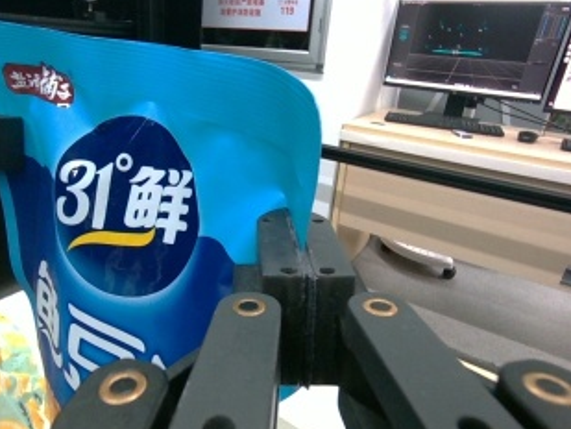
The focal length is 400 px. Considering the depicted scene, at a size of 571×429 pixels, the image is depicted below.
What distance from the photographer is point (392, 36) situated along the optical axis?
174.8 centimetres

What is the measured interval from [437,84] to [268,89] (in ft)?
5.876

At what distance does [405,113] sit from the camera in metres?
1.817

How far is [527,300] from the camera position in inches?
74.02

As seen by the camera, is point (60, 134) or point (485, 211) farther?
point (485, 211)

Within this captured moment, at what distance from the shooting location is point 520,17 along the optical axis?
1520mm

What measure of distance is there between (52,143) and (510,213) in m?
1.467

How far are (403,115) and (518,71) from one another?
16.70 inches

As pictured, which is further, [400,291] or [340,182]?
[400,291]

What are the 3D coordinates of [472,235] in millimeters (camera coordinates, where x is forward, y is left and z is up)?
(1451, -647, -74)

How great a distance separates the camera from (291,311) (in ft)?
0.259

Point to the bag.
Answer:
[141,180]

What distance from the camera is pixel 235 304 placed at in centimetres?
7.1

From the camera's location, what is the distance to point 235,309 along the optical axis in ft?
0.229

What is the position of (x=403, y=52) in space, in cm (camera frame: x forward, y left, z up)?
(174.5, -49.8, 68.7)

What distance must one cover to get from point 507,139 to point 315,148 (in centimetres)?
159.0

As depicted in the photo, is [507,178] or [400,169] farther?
[507,178]

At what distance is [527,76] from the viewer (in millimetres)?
1553
